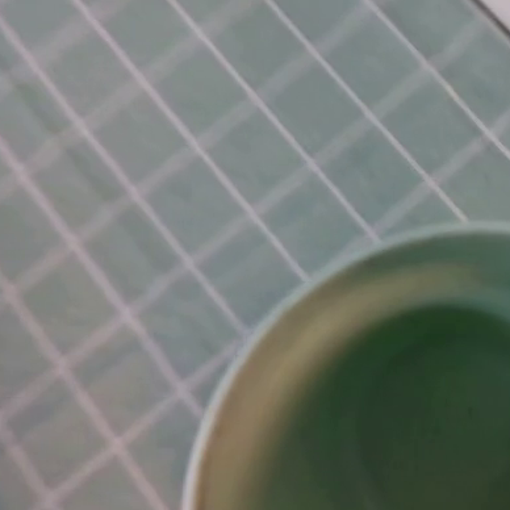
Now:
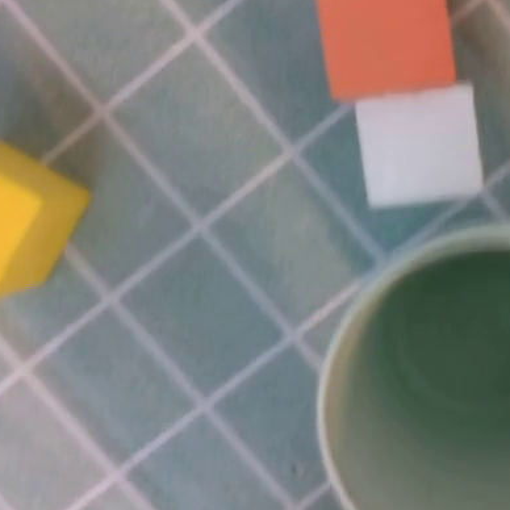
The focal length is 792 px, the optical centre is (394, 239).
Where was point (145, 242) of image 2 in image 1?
out of view
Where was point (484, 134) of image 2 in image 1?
out of view
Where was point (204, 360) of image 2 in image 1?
out of view
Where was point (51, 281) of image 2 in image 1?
out of view
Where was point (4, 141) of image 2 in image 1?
out of view
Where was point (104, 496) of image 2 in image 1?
out of view
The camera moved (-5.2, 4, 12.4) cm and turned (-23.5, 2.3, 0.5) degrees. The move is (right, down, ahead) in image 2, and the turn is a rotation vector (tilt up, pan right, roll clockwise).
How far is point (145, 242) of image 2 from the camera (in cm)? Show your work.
Same point in image 1: out of view, so can't triangulate
Estimated depth ≈ 26.3 cm
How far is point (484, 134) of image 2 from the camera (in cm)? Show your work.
Same point in image 1: out of view, so can't triangulate
Estimated depth ≈ 26.4 cm
